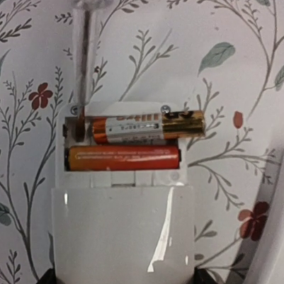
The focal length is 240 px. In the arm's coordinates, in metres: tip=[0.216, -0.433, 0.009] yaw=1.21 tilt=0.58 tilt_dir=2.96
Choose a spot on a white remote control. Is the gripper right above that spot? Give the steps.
White remote control: at (124, 247)
Where the gripper would land: (126, 281)
Gap right in the image ≈ 0.001 m
Gap up in the image ≈ 0.018 m
Image right, in the arm's axes = (cos(yaw), sin(yaw)) = (cos(1.21), sin(1.21)) = (0.353, 0.936)
Image up, in the arm's axes = (-sin(yaw), cos(yaw)) = (-0.936, 0.353)
Move = gap right × image right + gap up × image up = 0.001 × (0.353, 0.936) + 0.018 × (-0.936, 0.353) = (-0.016, 0.007) m
New position = tip + move = (0.216, -0.433) + (-0.016, 0.007) = (0.200, -0.426) m
Length of the move = √((-0.016)² + 0.007²) = 0.017 m
Lined up (within 0.02 m)? 0.017 < 0.02, so yes
